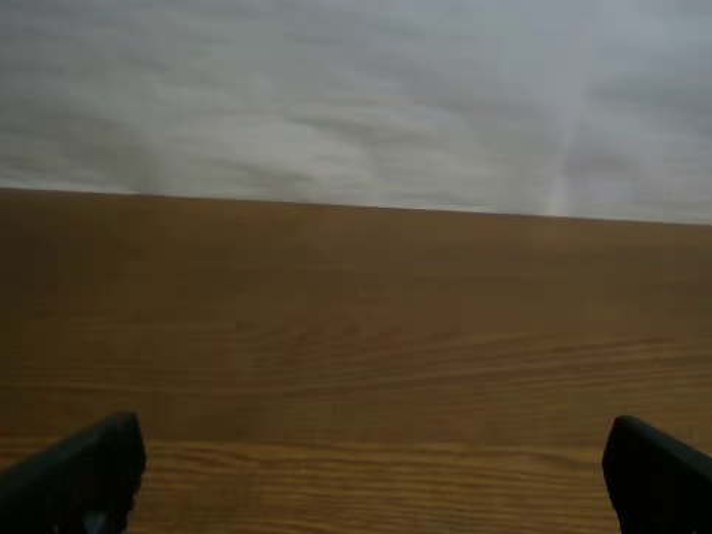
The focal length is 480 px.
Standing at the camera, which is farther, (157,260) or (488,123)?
(488,123)

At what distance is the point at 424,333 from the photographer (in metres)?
0.410

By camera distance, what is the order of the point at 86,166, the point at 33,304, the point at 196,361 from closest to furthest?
the point at 196,361
the point at 33,304
the point at 86,166

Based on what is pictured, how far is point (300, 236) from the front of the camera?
55.9 cm

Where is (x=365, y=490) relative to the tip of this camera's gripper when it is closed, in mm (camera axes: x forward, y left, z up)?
(183, -3, -94)

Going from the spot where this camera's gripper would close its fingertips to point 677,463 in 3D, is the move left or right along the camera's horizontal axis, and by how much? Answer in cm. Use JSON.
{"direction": "right", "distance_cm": 4.7}

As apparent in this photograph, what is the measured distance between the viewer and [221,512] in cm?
26.5

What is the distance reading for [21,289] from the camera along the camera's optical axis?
1.442ft

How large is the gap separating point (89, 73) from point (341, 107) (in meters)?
0.298

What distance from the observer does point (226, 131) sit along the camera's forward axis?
601 mm

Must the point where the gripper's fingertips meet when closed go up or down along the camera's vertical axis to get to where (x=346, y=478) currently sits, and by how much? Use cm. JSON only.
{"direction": "down", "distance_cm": 9.0}

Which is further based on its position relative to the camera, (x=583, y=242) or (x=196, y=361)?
(x=583, y=242)

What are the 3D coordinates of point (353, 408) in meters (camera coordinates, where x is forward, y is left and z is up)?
(0.334, 0.001, -0.098)

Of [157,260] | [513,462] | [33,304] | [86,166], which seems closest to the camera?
[513,462]

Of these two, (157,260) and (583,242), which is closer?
(157,260)

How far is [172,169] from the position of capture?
62.6cm

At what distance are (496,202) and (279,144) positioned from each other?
295mm

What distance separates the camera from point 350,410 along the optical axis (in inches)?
13.08

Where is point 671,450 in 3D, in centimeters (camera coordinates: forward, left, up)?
(7.6, -5.1, -3.0)

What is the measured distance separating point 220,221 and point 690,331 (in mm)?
505

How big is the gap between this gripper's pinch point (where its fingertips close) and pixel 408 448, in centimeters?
22.7

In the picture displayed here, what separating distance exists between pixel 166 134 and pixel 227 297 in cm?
27.6

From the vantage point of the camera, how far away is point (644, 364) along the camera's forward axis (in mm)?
386

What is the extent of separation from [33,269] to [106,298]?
0.100 metres

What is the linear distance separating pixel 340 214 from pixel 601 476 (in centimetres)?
41.6

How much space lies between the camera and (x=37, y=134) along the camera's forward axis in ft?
1.983

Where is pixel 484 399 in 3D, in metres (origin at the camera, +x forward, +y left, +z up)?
(0.346, -0.093, -0.096)
